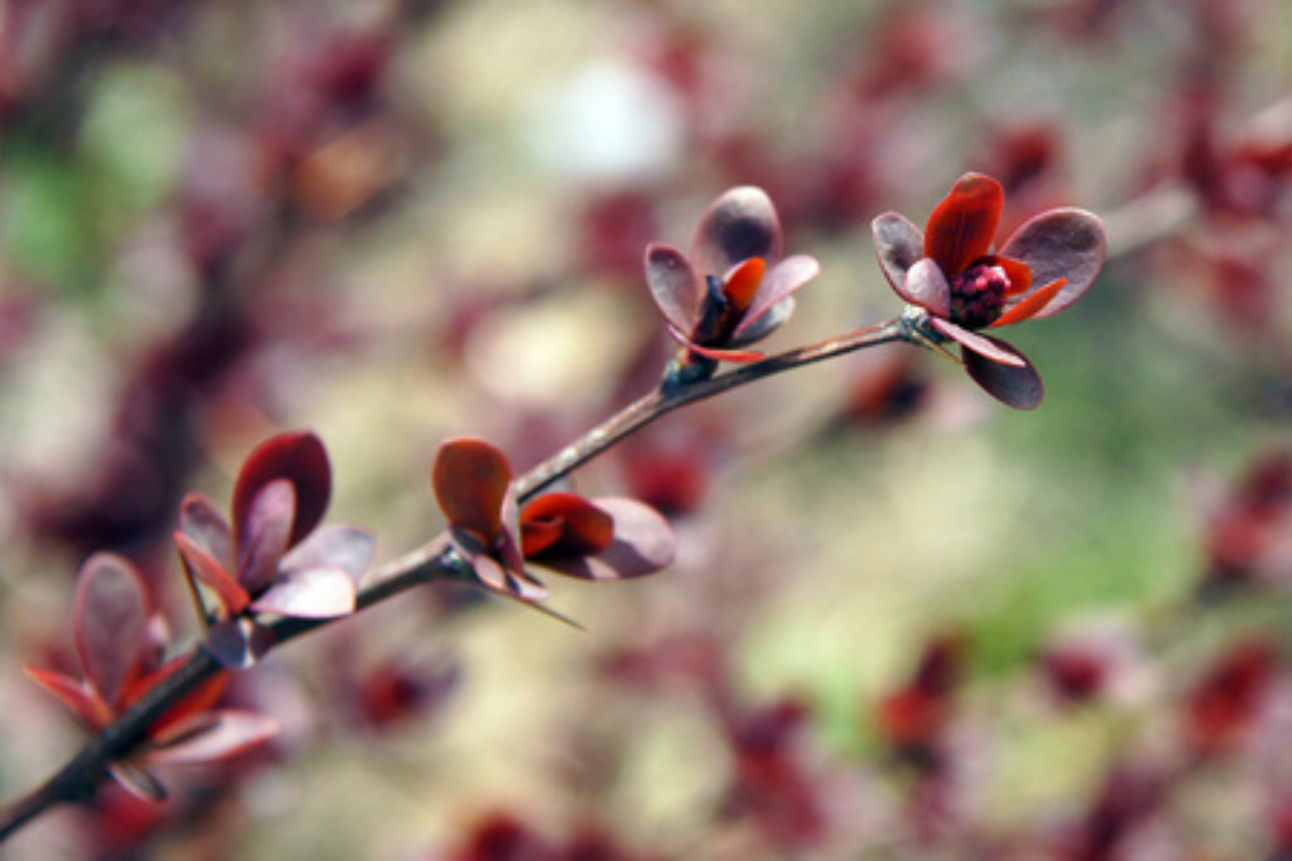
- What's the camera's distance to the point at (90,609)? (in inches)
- 6.4 inches
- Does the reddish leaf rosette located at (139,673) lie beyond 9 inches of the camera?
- no
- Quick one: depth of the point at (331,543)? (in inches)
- 6.3 inches
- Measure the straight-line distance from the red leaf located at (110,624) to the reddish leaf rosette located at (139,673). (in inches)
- 0.3 inches
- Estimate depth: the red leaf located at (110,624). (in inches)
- 6.4 inches
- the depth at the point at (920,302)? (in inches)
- 5.6 inches
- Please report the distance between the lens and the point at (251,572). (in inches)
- 6.2 inches
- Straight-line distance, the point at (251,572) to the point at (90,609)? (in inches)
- 0.7 inches
